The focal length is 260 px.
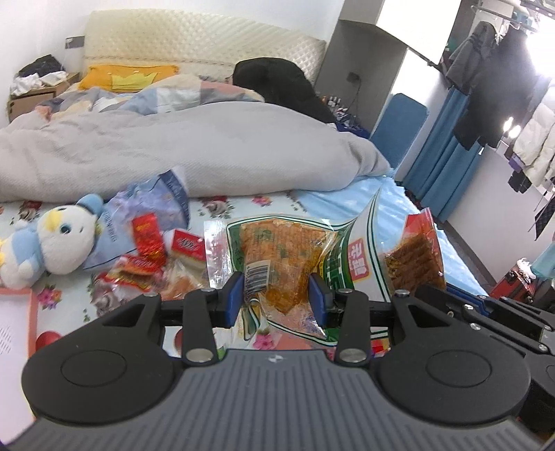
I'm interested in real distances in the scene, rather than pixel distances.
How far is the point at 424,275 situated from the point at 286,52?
1.98 meters

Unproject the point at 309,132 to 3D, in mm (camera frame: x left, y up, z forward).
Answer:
(-117, 309, 900)

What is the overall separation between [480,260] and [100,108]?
9.451ft

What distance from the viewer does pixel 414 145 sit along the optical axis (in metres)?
2.16

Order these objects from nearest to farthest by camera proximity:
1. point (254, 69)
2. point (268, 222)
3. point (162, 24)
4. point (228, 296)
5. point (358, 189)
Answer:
point (228, 296)
point (268, 222)
point (358, 189)
point (254, 69)
point (162, 24)

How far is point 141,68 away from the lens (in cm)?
129.8

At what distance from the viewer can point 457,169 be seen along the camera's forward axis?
1882 mm

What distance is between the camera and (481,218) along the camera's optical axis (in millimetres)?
1784

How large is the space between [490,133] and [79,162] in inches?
72.62

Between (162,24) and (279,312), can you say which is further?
(162,24)

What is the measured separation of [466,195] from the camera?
1.93 meters

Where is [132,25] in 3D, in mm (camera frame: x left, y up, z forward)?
(966, 1283, 1168)

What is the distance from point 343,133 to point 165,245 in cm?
75.8

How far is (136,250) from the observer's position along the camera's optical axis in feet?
1.47

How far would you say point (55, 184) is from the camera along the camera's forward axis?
432 millimetres

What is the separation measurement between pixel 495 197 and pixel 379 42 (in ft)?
5.34

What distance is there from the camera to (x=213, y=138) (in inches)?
28.48

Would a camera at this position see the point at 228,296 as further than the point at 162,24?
No

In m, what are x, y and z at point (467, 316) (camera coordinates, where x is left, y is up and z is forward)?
(-0.110, -0.058, 0.112)

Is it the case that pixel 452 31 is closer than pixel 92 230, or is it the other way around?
pixel 92 230

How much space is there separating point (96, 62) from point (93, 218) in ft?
5.33

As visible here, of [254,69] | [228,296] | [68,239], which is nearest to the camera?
[228,296]

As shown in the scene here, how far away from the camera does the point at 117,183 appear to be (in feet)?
1.65
